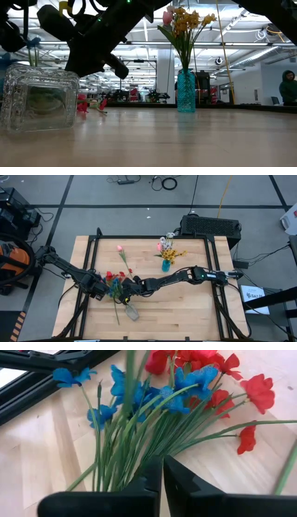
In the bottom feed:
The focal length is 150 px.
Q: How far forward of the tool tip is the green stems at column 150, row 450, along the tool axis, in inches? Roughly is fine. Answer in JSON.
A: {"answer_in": 2}
